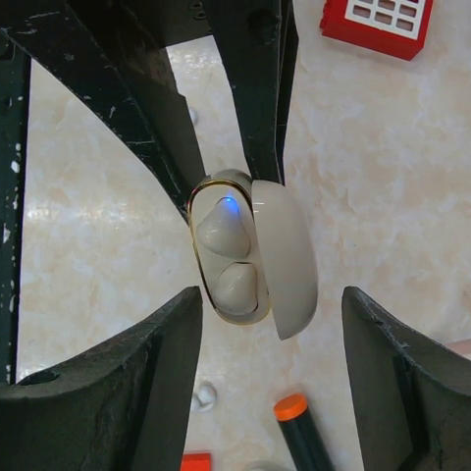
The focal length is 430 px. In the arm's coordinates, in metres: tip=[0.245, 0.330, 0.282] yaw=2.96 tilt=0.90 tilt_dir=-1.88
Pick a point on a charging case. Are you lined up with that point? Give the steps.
Charging case: pixel (247, 282)
Going straight down, the gripper lands at: (272, 296)
Gap right in the picture ≈ -0.010 m
Gap up in the picture ≈ 0.006 m
Picture right, in the arm's axes = (cos(yaw), sin(yaw)) = (cos(2.96), sin(2.96)) = (-0.984, 0.181)
Picture up, in the arm's axes = (-sin(yaw), cos(yaw)) = (-0.181, -0.984)
Move = gap right × picture right + gap up × picture up = -0.010 × (-0.984, 0.181) + 0.006 × (-0.181, -0.984) = (0.009, -0.008) m
New position = tip + move = (0.245, 0.330) + (0.009, -0.008) = (0.254, 0.322) m
Length of the move = √(0.009² + (-0.008)²) = 0.012 m
Lined up (within 0.02 m)? 0.012 < 0.02, so yes
